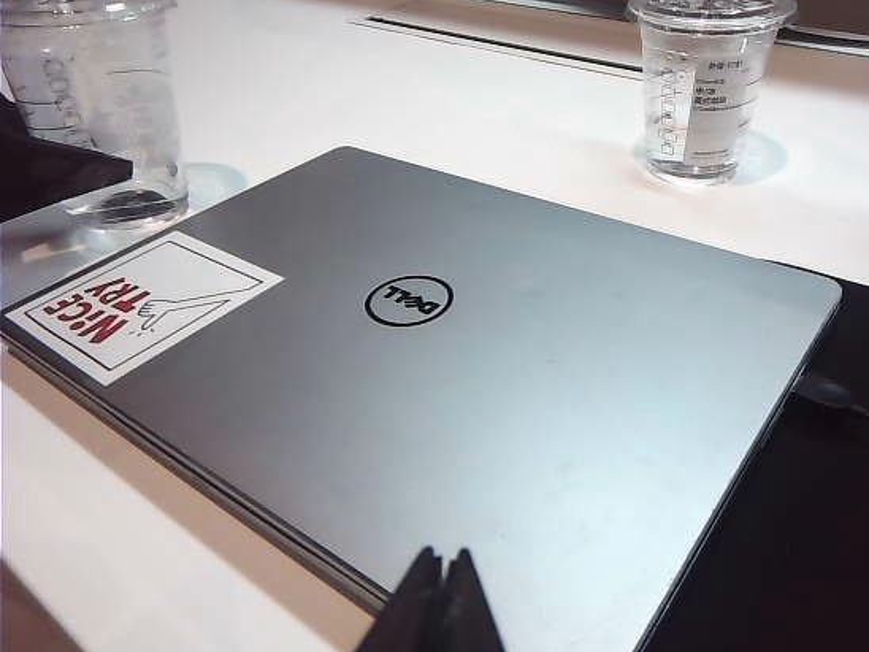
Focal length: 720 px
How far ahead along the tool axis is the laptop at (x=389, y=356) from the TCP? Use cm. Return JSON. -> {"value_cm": 17.9}
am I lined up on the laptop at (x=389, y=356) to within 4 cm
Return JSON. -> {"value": false}
